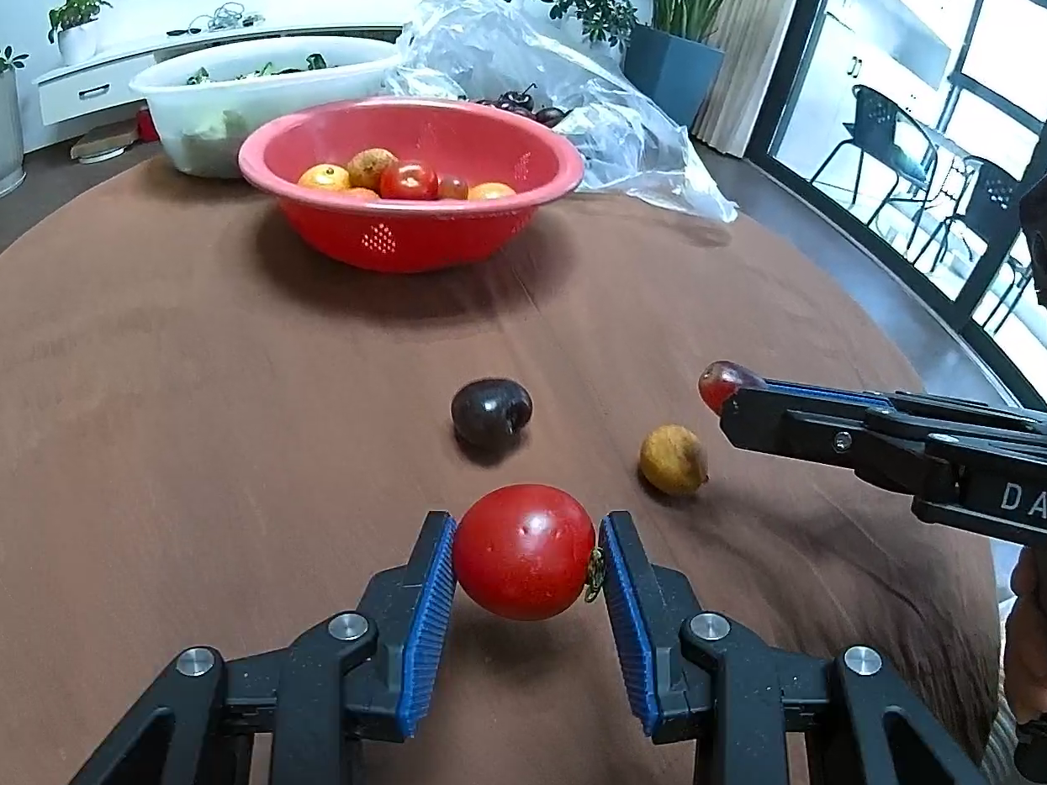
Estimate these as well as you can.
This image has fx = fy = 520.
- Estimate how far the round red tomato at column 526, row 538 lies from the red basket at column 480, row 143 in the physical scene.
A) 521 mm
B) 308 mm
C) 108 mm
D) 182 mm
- B) 308 mm
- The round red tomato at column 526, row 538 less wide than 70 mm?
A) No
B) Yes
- B) Yes
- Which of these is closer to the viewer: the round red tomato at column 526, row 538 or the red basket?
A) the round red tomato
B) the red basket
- A) the round red tomato
